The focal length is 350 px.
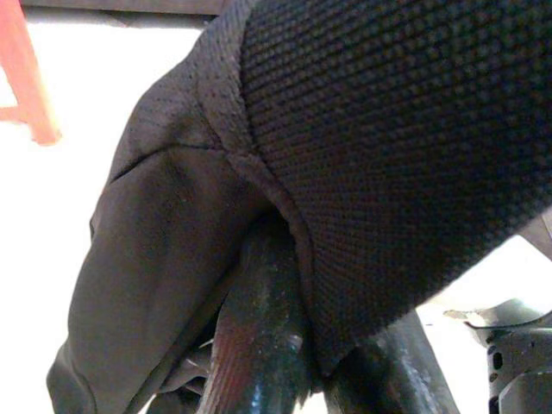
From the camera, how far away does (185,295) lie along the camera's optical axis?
109 mm

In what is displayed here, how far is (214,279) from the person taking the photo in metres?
0.10

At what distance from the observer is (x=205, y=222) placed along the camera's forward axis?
87 millimetres

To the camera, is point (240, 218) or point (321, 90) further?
point (240, 218)

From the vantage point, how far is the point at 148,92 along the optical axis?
8.1cm

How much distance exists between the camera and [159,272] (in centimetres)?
10.7

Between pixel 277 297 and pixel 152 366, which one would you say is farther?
pixel 152 366

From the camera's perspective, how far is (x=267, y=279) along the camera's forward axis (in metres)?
0.06

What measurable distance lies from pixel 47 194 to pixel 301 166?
3.014 ft

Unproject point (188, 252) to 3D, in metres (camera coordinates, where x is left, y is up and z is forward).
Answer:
(0.025, -0.012, 0.097)

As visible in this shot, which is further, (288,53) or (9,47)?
(9,47)

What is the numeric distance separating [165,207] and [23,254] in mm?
814

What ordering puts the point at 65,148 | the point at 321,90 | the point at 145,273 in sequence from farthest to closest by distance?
the point at 65,148, the point at 145,273, the point at 321,90

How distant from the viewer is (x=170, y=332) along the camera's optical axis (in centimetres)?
12.3

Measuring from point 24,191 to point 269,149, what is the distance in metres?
0.93

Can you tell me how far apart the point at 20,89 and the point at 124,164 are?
799 millimetres

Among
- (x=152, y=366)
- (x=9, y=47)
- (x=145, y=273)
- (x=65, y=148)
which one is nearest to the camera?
(x=145, y=273)

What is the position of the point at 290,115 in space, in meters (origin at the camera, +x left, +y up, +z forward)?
(-0.002, 0.015, 0.057)

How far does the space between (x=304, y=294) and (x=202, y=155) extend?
35 mm

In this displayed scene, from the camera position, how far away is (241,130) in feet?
0.20

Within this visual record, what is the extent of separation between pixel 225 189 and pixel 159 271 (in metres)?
0.05

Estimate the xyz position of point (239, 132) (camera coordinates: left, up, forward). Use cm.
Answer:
(0.7, 1.3, 6.1)

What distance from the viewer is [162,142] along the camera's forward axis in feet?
0.26
